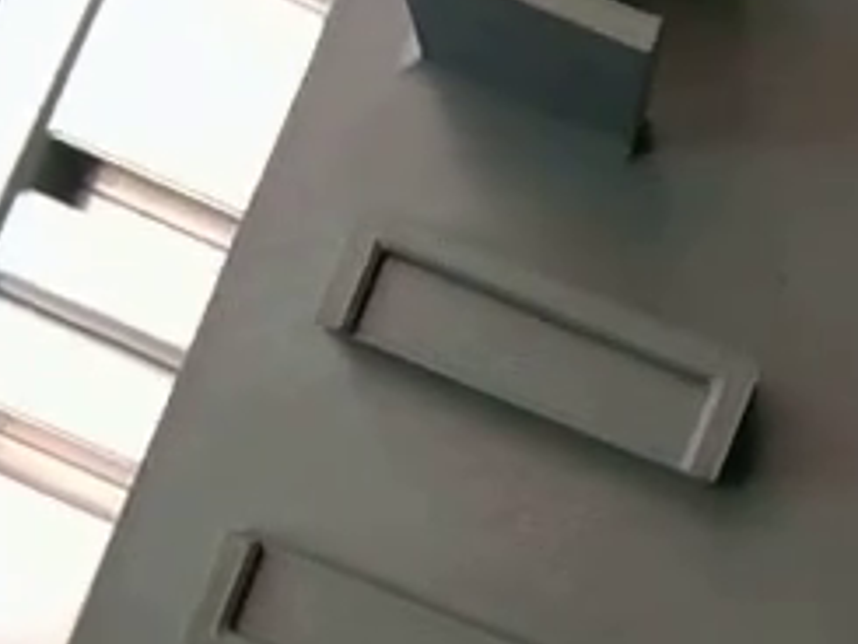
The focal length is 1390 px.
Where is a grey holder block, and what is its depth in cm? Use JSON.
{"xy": [562, 351], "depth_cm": 18.7}
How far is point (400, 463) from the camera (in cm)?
19.6
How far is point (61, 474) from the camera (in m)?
0.204
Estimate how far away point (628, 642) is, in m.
0.197
